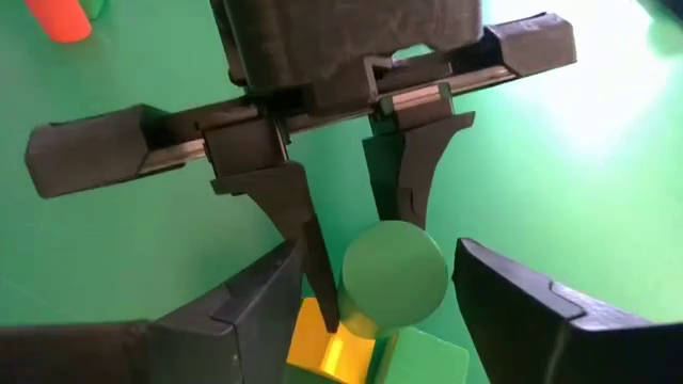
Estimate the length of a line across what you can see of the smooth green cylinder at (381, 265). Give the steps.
Real size ~ 2.7 cm
Edges: (364, 232), (411, 325)
Apparent size = sqrt((411 - 364)**2 + (325 - 232)**2) = 104 px
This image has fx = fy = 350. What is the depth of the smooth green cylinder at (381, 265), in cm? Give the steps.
Depth = focal length * real size / apparent size = 350 * 2.7 / 104 = 9.1 cm
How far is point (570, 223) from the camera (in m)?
0.213
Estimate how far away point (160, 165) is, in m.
0.107
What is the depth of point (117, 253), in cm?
17.8
